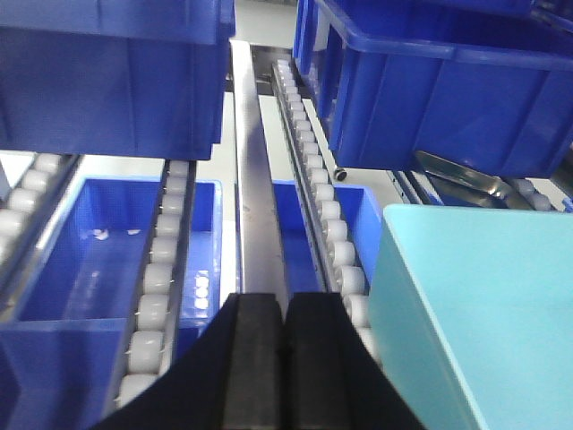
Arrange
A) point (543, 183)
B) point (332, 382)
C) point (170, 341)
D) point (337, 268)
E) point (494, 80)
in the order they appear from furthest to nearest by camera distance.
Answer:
point (543, 183)
point (494, 80)
point (337, 268)
point (170, 341)
point (332, 382)

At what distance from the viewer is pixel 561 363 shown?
1.184ft

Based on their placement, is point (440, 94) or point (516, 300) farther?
point (440, 94)

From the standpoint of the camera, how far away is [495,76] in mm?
530

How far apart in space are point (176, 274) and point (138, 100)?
0.665ft

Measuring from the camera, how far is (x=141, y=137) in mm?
532

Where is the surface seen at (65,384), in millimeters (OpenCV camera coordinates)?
(-437, 395, 931)

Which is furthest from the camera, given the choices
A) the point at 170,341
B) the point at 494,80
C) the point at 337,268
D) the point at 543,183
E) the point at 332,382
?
the point at 543,183

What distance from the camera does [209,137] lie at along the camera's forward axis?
55.0 centimetres

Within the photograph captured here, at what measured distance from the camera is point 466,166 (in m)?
0.590

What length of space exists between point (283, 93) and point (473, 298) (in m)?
0.554

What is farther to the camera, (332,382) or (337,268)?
(337,268)

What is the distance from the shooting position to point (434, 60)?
50.6 cm

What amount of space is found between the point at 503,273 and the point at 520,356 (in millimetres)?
67

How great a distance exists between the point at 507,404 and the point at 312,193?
0.311 metres

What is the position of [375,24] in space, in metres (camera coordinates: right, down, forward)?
(0.192, -0.329, 0.856)

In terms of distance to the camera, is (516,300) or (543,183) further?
(543,183)

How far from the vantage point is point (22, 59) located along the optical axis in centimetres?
45.2

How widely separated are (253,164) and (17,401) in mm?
755

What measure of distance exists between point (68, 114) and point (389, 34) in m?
0.598

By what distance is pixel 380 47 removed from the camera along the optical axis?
0.486 meters

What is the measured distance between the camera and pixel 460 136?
0.577 meters

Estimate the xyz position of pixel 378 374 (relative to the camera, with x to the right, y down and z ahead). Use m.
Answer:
(0.019, 0.034, 0.083)
